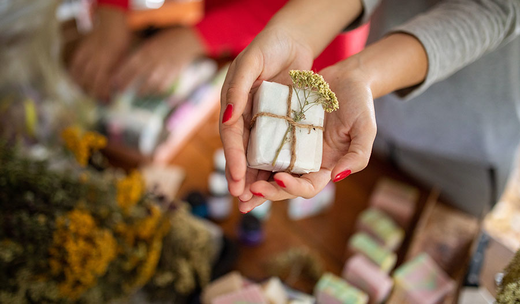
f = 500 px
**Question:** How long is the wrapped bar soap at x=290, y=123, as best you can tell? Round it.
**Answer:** 8 cm.

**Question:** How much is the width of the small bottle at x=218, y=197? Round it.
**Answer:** 3 cm.

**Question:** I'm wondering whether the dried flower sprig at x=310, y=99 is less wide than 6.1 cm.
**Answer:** Yep.

